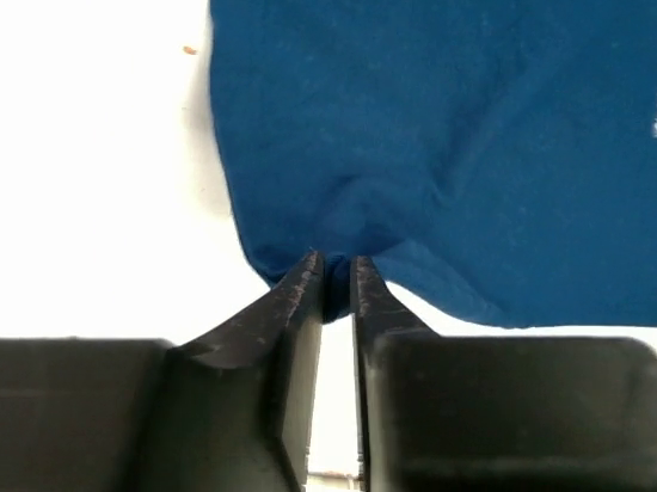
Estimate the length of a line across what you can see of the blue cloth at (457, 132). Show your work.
True size ≈ 24.9 cm
Edges: (216, 132), (652, 132)
Size in the image = 652 - 216 = 436 px
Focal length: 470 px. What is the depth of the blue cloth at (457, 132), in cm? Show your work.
Depth = focal length × true size / size in the image = 470 × 24.9 / 436 = 26.8 cm
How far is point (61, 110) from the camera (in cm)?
23.2
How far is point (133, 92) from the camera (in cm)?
23.4
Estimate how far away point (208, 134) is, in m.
0.25
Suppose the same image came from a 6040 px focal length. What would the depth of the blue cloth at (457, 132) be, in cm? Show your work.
Depth = focal length × true size / size in the image = 6040 × 24.9 / 436 = 344.9 cm
